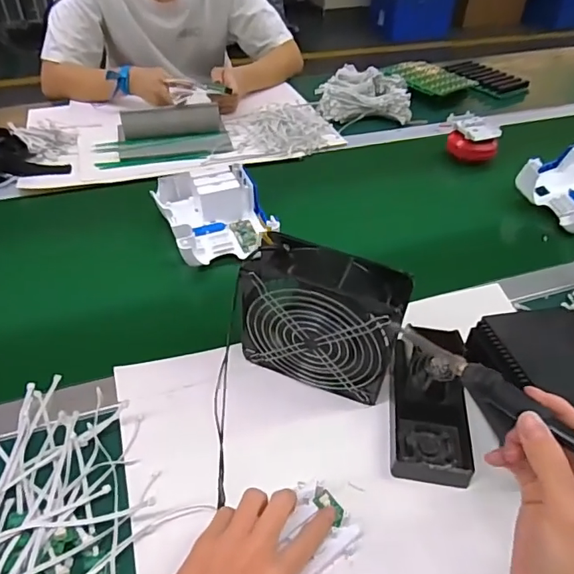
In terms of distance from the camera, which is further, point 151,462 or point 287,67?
point 287,67

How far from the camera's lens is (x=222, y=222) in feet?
2.292

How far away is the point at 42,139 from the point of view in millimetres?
861

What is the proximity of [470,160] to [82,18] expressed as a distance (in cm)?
83.0

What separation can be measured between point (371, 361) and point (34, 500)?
1.031 ft

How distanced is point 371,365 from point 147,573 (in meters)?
0.252

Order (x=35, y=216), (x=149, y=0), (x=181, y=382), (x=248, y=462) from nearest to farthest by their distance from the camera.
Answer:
(x=248, y=462), (x=181, y=382), (x=35, y=216), (x=149, y=0)

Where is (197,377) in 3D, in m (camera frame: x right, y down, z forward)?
(-0.092, 0.093, 0.508)

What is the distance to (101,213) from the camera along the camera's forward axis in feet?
2.869

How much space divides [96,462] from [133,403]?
6.5cm

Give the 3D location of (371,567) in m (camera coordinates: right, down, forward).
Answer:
(0.068, 0.227, 0.399)

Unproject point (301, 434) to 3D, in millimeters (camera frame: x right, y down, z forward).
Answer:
(14, 144, 480)

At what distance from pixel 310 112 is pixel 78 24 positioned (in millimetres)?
515

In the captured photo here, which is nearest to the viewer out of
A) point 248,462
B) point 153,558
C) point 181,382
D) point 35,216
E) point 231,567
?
point 231,567

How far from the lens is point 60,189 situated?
0.800 meters

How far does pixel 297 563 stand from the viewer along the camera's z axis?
36.5cm

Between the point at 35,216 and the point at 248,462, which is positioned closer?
the point at 248,462

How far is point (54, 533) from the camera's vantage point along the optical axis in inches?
15.62

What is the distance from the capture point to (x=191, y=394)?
1.639 ft

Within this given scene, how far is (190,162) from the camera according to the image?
0.847 meters

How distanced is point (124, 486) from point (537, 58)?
1416 millimetres

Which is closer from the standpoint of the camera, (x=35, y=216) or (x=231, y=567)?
(x=231, y=567)

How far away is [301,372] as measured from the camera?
0.503 metres
